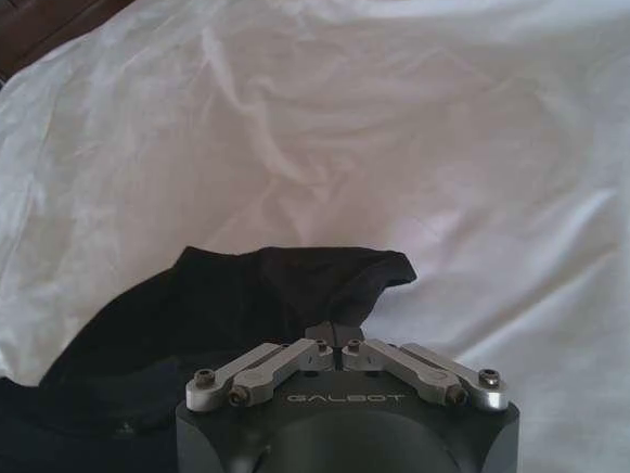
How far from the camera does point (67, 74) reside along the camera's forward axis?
109.2 centimetres

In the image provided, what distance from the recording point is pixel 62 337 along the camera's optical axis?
47.1 cm

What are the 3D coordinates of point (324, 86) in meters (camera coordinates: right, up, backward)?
(0.012, 0.191, -0.539)

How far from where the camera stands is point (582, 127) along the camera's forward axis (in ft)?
1.033

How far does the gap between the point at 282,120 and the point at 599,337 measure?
0.408 m

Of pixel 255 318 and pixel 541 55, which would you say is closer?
pixel 255 318

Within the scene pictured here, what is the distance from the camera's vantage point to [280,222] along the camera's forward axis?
436mm

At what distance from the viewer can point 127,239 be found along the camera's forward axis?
523 millimetres

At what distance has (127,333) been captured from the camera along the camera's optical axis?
0.381m

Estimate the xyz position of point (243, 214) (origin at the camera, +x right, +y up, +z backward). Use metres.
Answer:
(-0.079, 0.025, -0.470)

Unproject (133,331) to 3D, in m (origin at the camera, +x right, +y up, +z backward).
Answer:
(-0.164, -0.086, -0.381)

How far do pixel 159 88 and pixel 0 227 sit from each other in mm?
364

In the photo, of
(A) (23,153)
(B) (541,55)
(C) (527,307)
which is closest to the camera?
(C) (527,307)

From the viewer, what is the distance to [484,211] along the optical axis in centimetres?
31.9

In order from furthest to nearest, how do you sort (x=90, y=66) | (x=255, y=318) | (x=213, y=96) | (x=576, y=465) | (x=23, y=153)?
(x=90, y=66)
(x=23, y=153)
(x=213, y=96)
(x=255, y=318)
(x=576, y=465)

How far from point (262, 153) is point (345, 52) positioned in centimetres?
18.2

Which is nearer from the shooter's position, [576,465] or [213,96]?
[576,465]

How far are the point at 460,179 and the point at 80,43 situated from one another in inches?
51.68

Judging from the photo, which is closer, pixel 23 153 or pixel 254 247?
pixel 254 247

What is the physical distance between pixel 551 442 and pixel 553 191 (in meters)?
0.165

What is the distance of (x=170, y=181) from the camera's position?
55.5 cm

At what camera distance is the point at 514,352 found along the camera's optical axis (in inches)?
10.33

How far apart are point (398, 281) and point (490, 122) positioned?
0.565 ft
